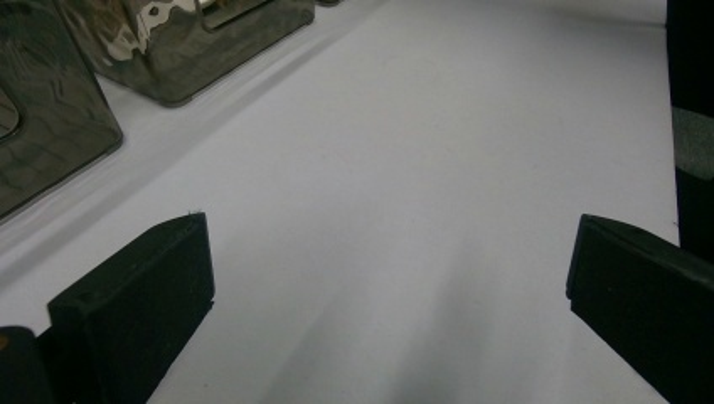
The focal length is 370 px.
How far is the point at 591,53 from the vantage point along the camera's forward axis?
0.973 ft

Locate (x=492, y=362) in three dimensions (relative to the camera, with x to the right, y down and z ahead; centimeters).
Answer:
(5.1, 6.0, 13.6)

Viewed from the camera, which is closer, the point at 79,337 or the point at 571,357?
the point at 79,337

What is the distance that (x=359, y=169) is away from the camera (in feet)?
0.633

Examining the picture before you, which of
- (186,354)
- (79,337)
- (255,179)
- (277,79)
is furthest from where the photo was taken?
(277,79)

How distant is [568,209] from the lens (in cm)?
18.8

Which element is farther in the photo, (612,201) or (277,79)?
(277,79)

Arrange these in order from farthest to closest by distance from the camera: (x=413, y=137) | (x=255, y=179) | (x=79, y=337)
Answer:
1. (x=413, y=137)
2. (x=255, y=179)
3. (x=79, y=337)

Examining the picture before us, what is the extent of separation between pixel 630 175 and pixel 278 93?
0.213m

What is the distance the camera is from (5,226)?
6.07 inches

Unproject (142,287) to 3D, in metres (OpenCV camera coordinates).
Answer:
(-0.036, 0.014, 0.061)

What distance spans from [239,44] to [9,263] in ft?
0.545

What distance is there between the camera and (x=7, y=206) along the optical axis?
15.5 cm

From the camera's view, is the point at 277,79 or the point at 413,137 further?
the point at 277,79

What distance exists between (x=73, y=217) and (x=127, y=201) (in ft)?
0.072

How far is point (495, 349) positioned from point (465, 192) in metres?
0.079

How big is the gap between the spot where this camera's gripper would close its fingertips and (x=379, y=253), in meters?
0.051

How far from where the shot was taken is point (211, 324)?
0.446ft

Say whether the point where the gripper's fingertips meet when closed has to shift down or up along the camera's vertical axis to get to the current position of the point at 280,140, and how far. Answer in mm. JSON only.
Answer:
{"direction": "up", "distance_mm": 42}

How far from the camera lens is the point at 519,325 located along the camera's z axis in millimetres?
146

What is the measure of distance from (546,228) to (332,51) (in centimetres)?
18.8

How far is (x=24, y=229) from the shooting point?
0.154 metres

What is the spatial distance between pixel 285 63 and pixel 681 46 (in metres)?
0.346

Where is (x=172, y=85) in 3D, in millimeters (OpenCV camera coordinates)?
(-103, -65, 203)

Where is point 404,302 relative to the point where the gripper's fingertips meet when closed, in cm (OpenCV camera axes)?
(1.0, 3.3, 3.5)

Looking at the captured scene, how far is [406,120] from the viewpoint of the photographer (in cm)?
22.2

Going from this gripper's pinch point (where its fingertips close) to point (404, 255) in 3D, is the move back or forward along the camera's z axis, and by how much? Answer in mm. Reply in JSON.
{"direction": "forward", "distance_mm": 49}
